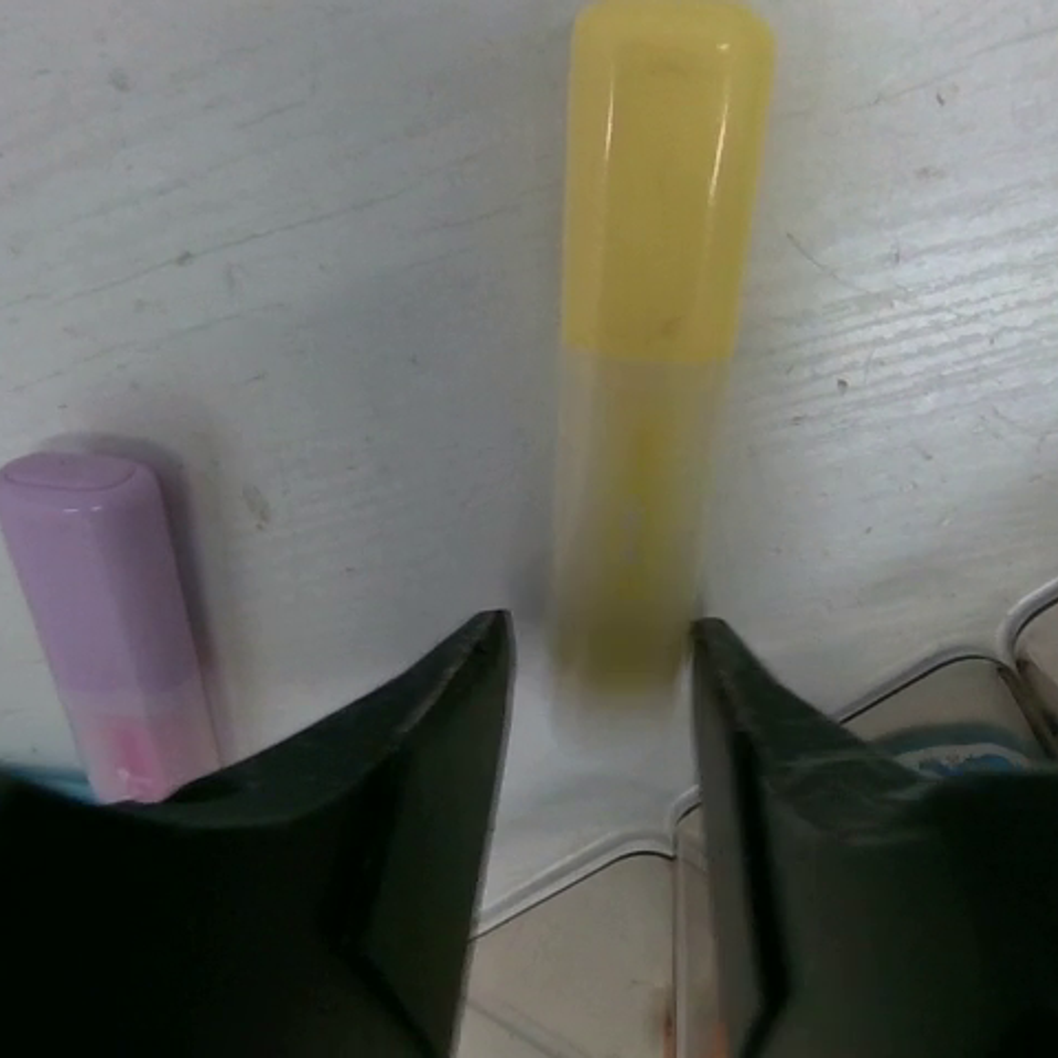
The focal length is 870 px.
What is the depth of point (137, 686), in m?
0.149
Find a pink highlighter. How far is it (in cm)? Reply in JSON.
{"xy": [84, 527], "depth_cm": 13.0}
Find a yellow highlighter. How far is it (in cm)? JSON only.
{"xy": [673, 76], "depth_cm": 10.0}
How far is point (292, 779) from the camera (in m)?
0.077
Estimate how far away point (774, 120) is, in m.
0.113
